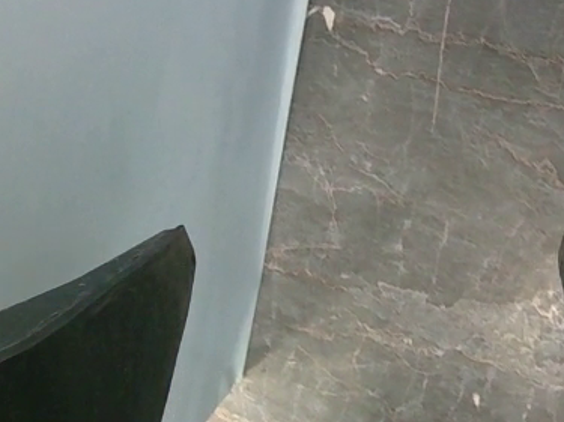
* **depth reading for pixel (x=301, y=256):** 27.0 cm
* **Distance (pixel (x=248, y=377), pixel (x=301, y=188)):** 9.8 cm
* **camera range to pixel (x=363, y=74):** 23.1 cm
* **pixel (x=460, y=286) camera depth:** 24.2 cm
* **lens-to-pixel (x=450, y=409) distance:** 26.3 cm
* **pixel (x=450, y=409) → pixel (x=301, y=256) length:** 8.7 cm
